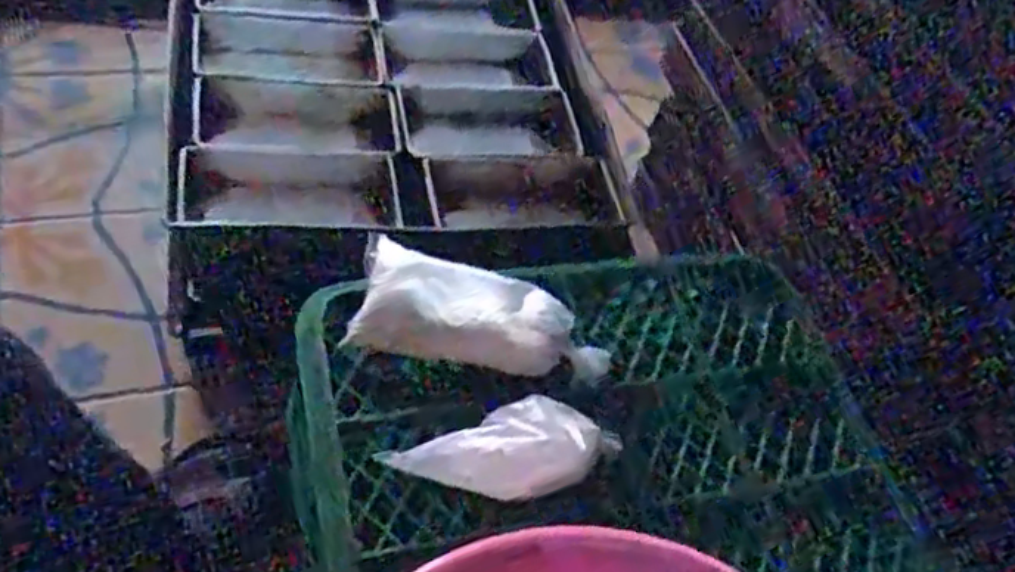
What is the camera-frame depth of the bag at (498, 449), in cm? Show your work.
Opposite edges: (374, 458), (621, 444)
Physical size across the view ≈ 15.9 cm
Size in the image = √((621 − 374)² + (458 − 444)²) = 247 px
Focal length ≈ 890 px
Distance from the camera = focal length × physical size / size in the image = 890 × 15.9 / 247 = 57.3 cm
